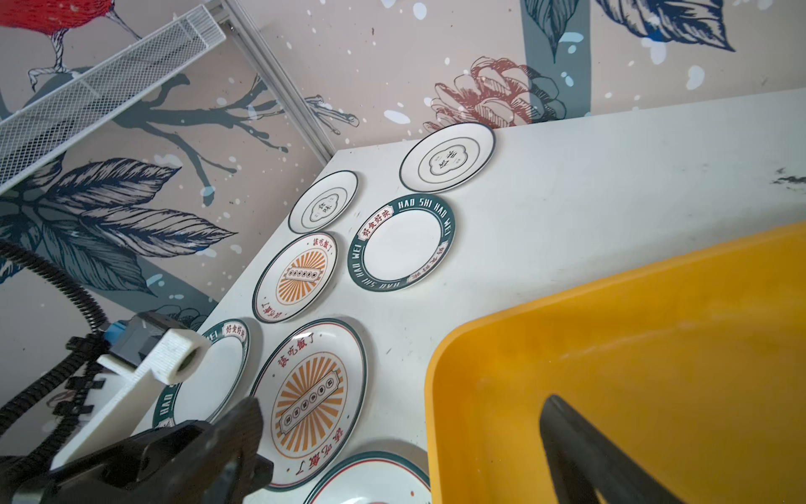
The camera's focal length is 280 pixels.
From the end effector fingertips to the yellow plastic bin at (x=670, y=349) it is 26 cm.
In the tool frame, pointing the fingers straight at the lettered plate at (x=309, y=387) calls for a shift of 12 cm left and 22 cm down.
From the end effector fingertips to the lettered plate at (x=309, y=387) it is 32 cm.
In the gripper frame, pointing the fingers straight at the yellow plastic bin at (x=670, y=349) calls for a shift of 22 cm right and 8 cm down.
